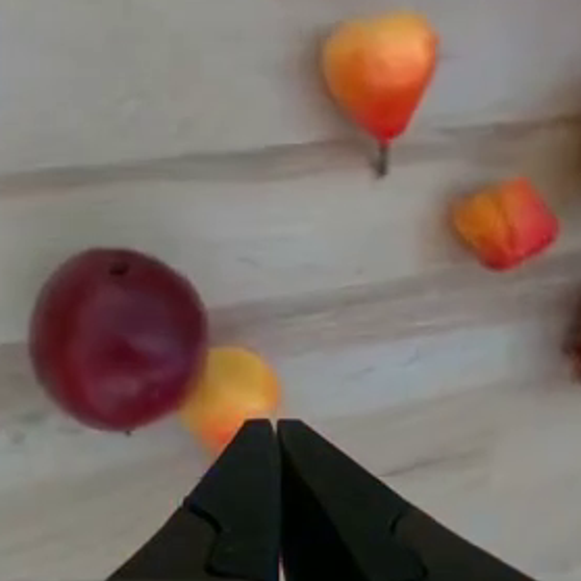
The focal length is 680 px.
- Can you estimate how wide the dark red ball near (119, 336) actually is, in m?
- 0.044 metres
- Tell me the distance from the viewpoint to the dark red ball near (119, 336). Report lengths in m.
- 0.165 metres
